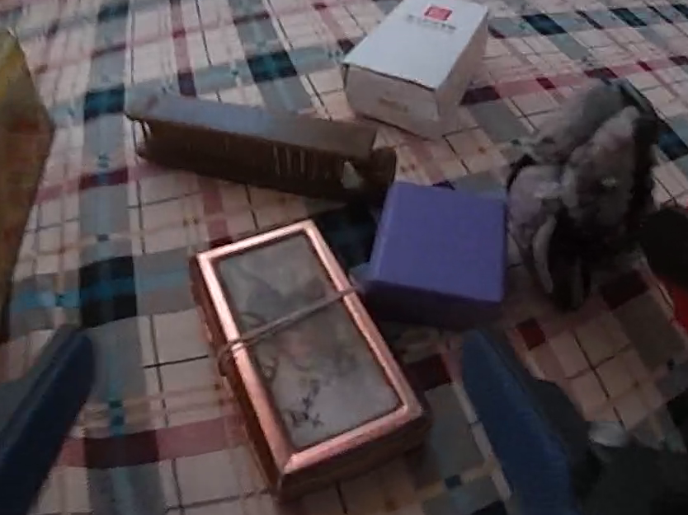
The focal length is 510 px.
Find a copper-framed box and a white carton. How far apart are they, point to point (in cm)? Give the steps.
Copper-framed box: pixel (329, 405), depth: about 11.1 cm
White carton: pixel (412, 70), depth: about 18.5 cm
Offset in the image plane: about 10.5 cm
Depth offset = 18.5 - 11.1 = 7.4 cm
Distance = sqrt(offset in the image plane^2 + depth offset^2) = sqrt(10.5^2 + 7.4^2) = 12.8 cm
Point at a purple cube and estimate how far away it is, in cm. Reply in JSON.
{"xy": [435, 268], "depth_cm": 13.2}
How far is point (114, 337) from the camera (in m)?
0.146
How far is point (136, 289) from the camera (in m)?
0.157
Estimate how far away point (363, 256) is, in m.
0.160
